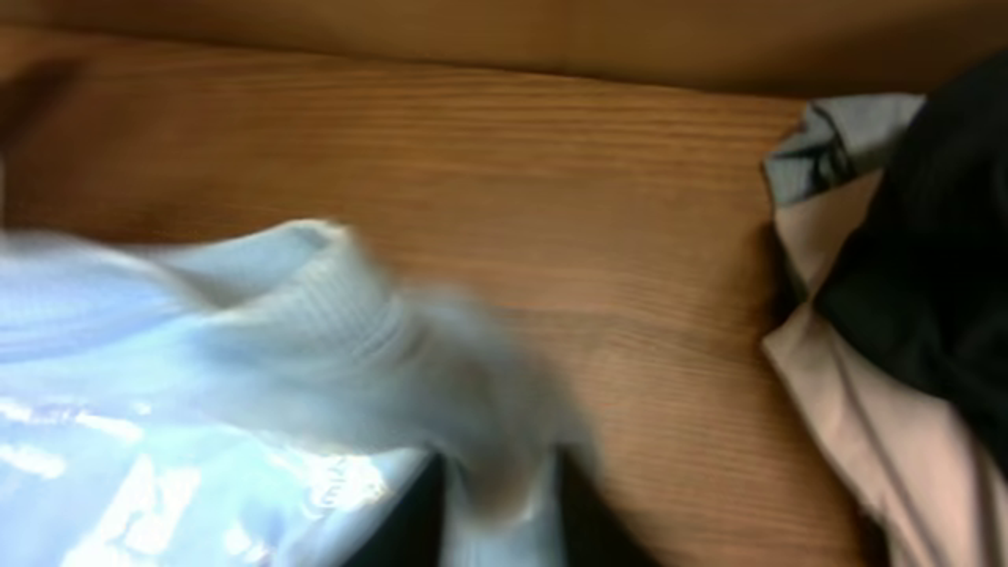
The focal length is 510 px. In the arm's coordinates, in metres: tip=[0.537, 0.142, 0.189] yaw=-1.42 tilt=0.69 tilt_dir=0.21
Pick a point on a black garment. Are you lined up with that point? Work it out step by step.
Black garment: pixel (911, 300)
Spot straight below the gripper: (516, 435)
Gap right in the image ≈ 0.133 m
Gap up in the image ≈ 0.048 m
Image right, in the arm's axes = (cos(yaw), sin(yaw)) = (cos(-1.42), sin(-1.42)) = (0.150, -0.989)
Image up, in the arm's axes = (-sin(yaw), cos(yaw)) = (0.989, 0.150)
Move = gap right * image right + gap up * image up = 0.133 * (0.150, -0.989) + 0.048 * (0.989, 0.150) = (0.067, -0.124) m
Goal = tip + move = (0.537, 0.142) + (0.067, -0.124) = (0.604, 0.018) m
Distance to move = sqrt(0.067^2 + (-0.124)^2) = 0.141 m
Lined up (within 0.02 m)? 0.141 >= 0.02, so no
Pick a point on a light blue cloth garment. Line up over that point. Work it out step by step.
Light blue cloth garment: pixel (240, 385)
Spot straight below the gripper: (516, 435)
Gap right in the image ≈ -0.161 m
Gap up in the image ≈ 0.026 m
Image right, in the arm's axes = (cos(yaw), sin(yaw)) = (cos(-1.42), sin(-1.42)) = (0.150, -0.989)
Image up, in the arm's axes = (-sin(yaw), cos(yaw)) = (0.989, 0.150)
Move = gap right * image right + gap up * image up = -0.161 * (0.150, -0.989) + 0.026 * (0.989, 0.150) = (0.002, 0.163) m
Goal = tip + move = (0.537, 0.142) + (0.002, 0.163) = (0.539, 0.305) m
Distance to move = sqrt(0.002^2 + 0.163^2) = 0.163 m
Lined up to begin with (within 0.02 m)? 0.163 >= 0.02, so no
